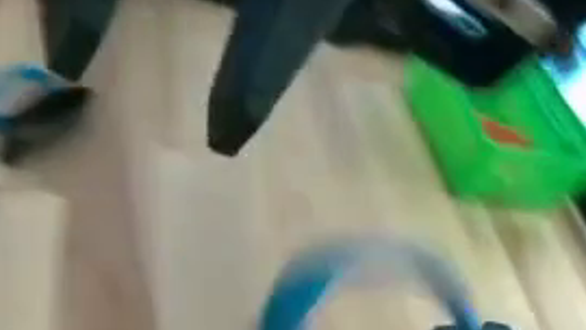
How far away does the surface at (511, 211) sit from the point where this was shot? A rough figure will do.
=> Approx. 48 cm.
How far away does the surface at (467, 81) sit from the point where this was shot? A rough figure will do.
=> Approx. 20 cm.
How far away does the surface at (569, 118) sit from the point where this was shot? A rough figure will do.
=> Approx. 51 cm.
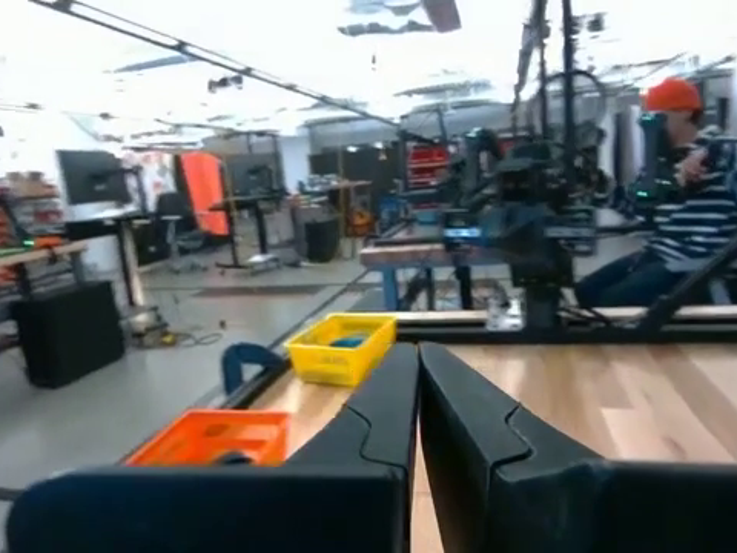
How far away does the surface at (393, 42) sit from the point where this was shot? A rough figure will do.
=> Approx. 470 cm.
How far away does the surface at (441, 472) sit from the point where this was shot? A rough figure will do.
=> Approx. 8 cm.
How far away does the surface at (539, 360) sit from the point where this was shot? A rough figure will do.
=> Approx. 68 cm.
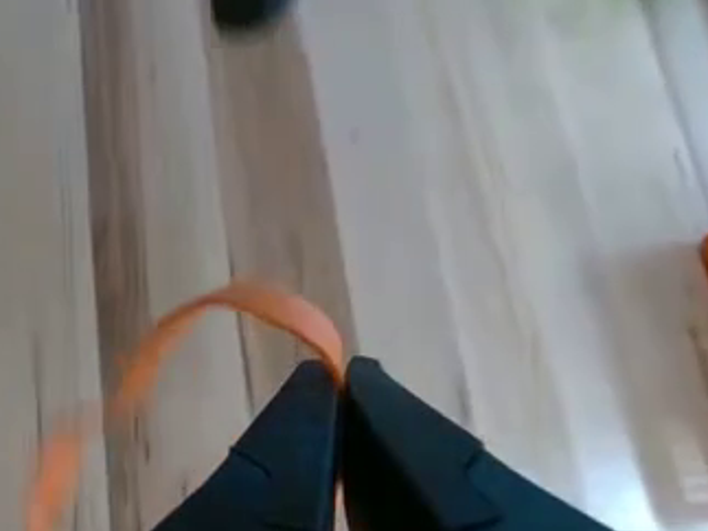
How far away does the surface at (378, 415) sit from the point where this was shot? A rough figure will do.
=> Approx. 8 cm.
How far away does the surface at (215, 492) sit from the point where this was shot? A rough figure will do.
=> Approx. 6 cm.
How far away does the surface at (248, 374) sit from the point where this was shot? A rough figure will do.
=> Approx. 22 cm.
